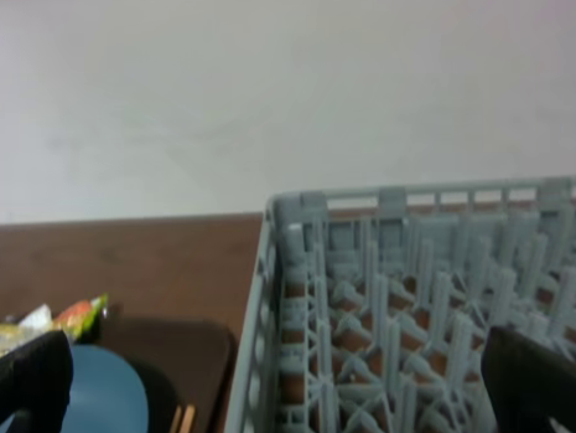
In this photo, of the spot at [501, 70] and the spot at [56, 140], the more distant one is the spot at [56, 140].
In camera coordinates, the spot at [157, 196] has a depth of 66.7cm.
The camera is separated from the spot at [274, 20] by 53.5cm.
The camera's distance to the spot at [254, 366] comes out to 27.8cm.
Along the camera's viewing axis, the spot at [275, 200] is 48.3cm out.
